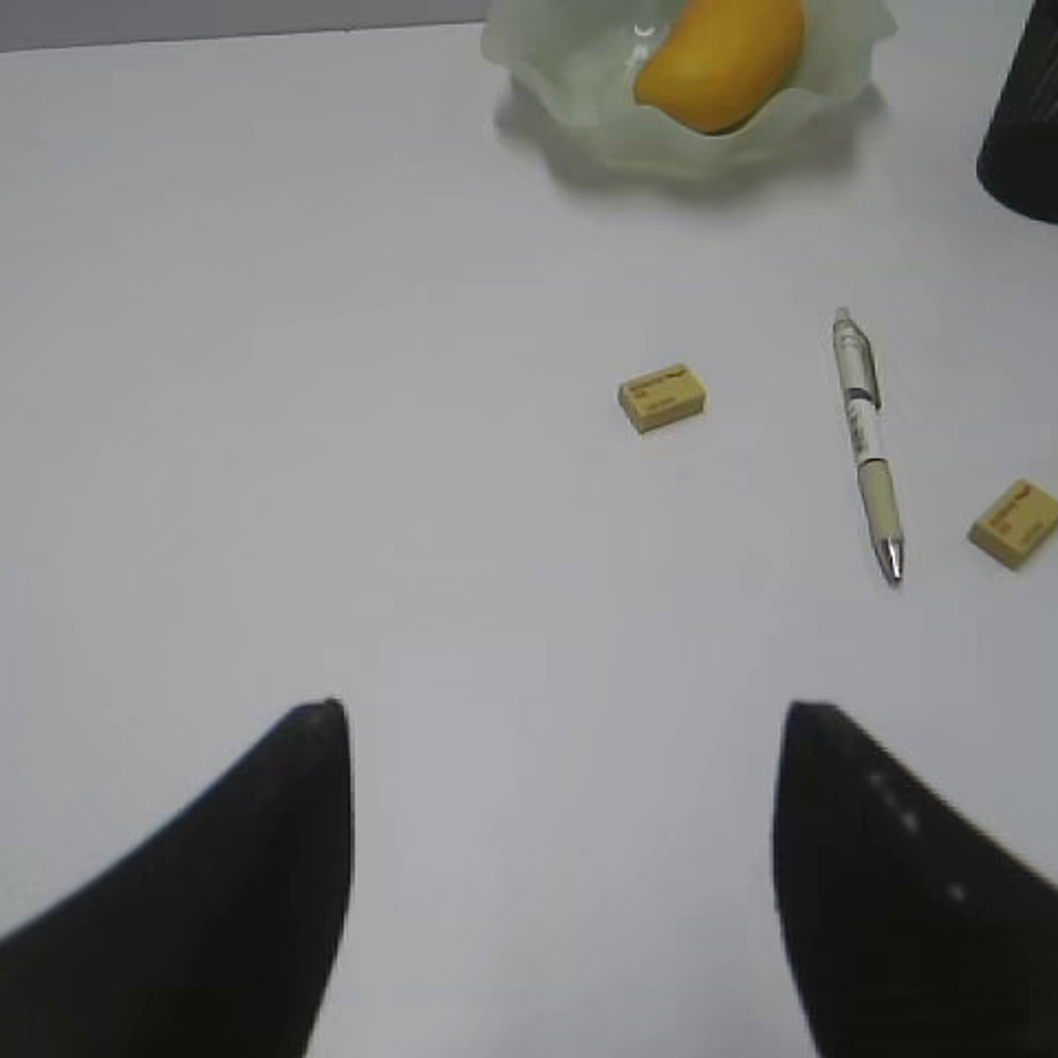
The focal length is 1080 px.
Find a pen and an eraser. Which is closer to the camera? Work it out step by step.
Pen: pixel (851, 342), depth: about 47.9 cm
Eraser: pixel (1017, 523), depth: about 41.4 cm
Depths: 41.4 < 47.9
Answer: eraser
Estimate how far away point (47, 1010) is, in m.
0.065
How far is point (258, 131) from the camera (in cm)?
60.1
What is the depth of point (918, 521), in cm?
42.7
